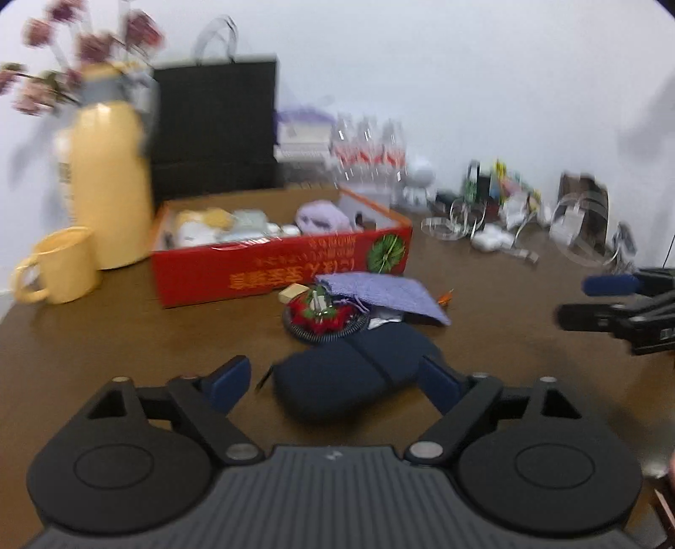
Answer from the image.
The photo places the red-and-green trinket located at (320, 316) at a depth of 28 cm.
The estimated distance from the red-and-green trinket located at (320, 316) to the navy pouch located at (350, 380) is 8 cm.
In camera coordinates, point (140, 222) has a depth of 40 cm.
The vector from point (527, 83) to point (140, 222) has a length of 111 cm.
